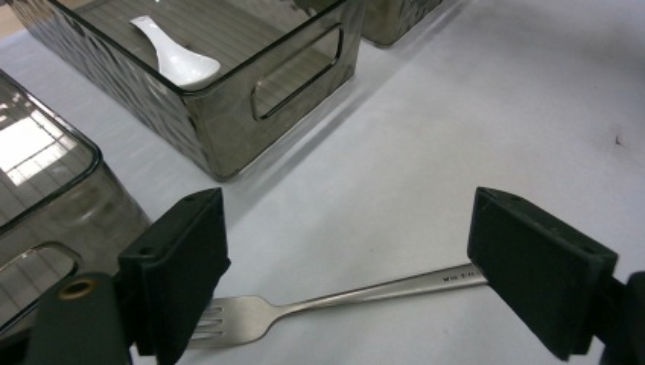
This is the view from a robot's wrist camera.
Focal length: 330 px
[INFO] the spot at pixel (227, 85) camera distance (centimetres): 16
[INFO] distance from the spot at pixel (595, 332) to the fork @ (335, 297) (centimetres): 12
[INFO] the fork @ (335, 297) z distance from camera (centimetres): 17
